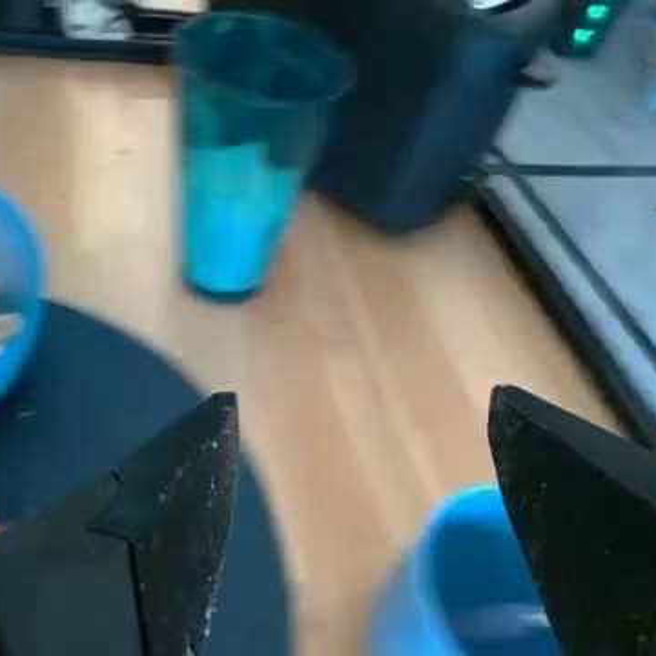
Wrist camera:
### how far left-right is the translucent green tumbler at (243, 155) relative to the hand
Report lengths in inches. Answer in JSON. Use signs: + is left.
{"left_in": 1.5}

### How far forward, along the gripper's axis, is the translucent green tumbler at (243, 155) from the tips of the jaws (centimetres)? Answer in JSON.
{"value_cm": 21.2}

